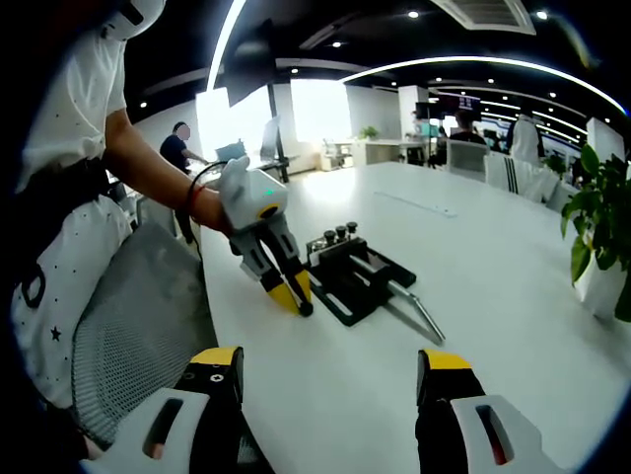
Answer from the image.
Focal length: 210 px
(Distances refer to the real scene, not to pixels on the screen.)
How far is the point at (199, 114) away from the point at (411, 319)? No need to be exact. -> 475 centimetres
How far is the point at (409, 95) away from the point at (410, 355)? No need to be exact. -> 592 centimetres
How far is the point at (312, 107) away from the point at (433, 155)? No need to be exact. -> 285 centimetres
The point at (199, 114): less than 500 centimetres from camera? -> yes
Is the point at (288, 95) or the point at (411, 319) the nearer one? -> the point at (411, 319)
